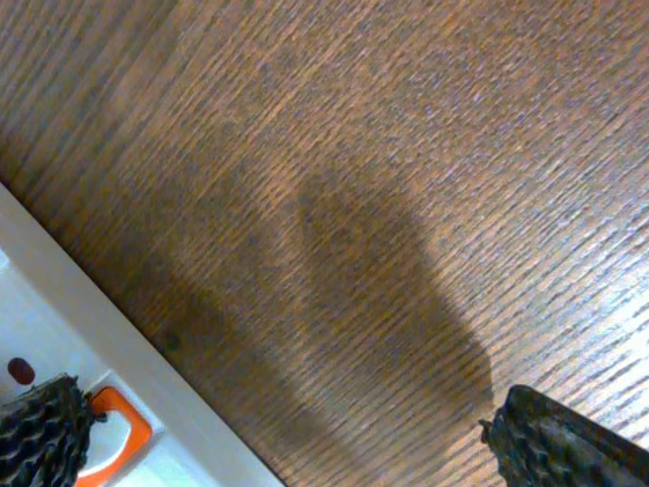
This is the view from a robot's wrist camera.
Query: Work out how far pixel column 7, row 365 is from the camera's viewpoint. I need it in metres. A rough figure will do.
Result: approximately 0.09 metres
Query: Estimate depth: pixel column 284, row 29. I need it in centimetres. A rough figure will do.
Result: approximately 10 centimetres
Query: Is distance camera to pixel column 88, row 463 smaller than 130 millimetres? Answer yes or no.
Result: yes
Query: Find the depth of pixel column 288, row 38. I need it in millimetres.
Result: approximately 101 millimetres
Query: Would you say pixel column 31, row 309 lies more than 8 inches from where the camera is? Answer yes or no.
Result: no
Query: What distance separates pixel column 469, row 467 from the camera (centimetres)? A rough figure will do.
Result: approximately 11 centimetres
